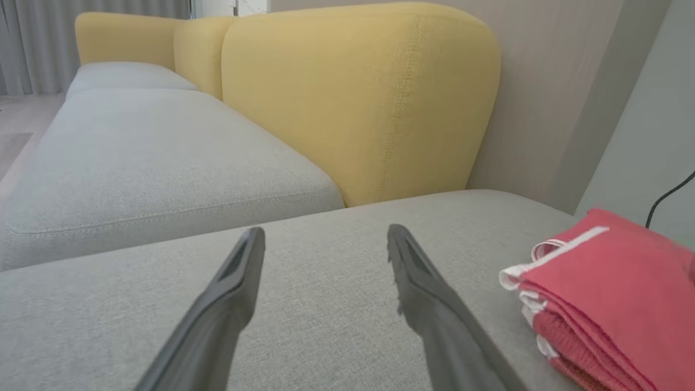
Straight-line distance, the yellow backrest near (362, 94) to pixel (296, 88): 27 centimeters.
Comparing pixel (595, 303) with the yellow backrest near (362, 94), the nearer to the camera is pixel (595, 303).
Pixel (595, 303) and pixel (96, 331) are 35 centimeters apart.
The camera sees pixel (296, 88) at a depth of 82 centimeters.
